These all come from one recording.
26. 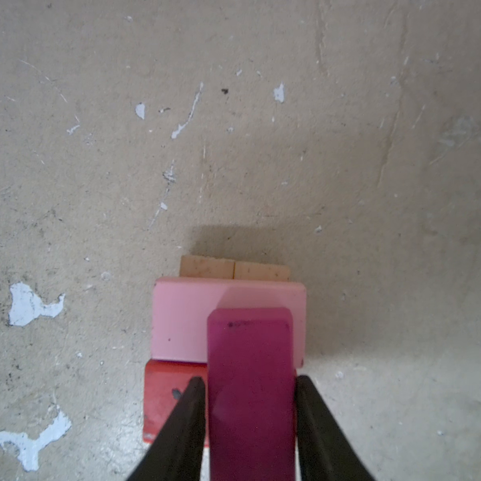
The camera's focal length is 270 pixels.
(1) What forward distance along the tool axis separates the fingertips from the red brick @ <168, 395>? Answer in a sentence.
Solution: Looking down the gripper's axis, the fingertips are behind the red brick @ <168, 395> by 0.008 m.
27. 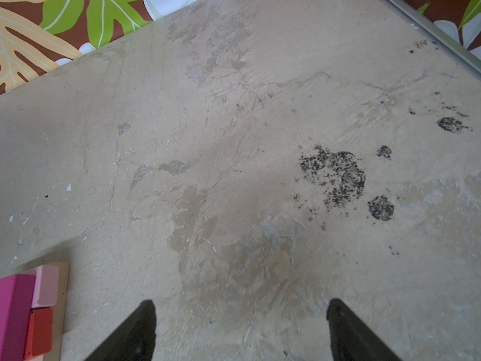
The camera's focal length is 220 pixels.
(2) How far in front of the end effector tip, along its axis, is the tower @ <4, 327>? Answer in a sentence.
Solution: To be level with the tower @ <4, 327>, the gripper must still advance 0.031 m.
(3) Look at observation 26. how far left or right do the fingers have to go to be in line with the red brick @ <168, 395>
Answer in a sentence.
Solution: For the fingers to line up with the red brick @ <168, 395>, the hand should shift 0.030 m to the left.
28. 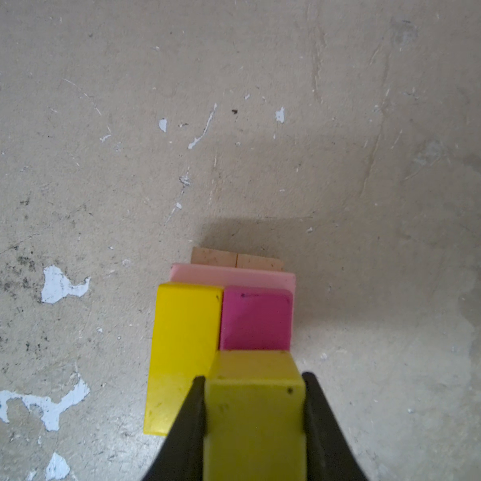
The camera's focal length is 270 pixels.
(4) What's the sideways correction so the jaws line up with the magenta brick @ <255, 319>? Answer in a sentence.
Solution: Centering the tool tip on the magenta brick @ <255, 319> calls for a sideways translation of 0.004 m to the right.
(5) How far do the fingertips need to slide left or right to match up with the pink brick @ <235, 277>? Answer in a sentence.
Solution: To be in line with the pink brick @ <235, 277>, the fingertips should slide 0.004 m to the left.
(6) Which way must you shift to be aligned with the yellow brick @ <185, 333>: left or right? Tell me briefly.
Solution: The yellow brick @ <185, 333> is positioned to the gripper's left.
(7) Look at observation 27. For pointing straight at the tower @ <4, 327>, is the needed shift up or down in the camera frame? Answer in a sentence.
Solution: To face the tower @ <4, 327> head-on, the arm should shift in its camera frame down.
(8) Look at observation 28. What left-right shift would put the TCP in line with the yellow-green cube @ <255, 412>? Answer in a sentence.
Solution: For the fingers to line up with the yellow-green cube @ <255, 412>, the hand should shift 0.003 m to the right.
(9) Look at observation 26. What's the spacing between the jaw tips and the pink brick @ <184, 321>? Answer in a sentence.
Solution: From the fingertips, the distance to the pink brick @ <184, 321> comes to 0.034 m.
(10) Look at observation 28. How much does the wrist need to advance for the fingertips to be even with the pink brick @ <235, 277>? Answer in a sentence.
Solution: Depth-wise, along the approach, the pink brick @ <235, 277> lies in front of the fingers by 0.042 m.
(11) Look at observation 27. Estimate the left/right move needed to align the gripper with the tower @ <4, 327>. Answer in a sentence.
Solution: The sideways correction needed to align the end effector with the tower @ <4, 327> is 0.159 m to the left.
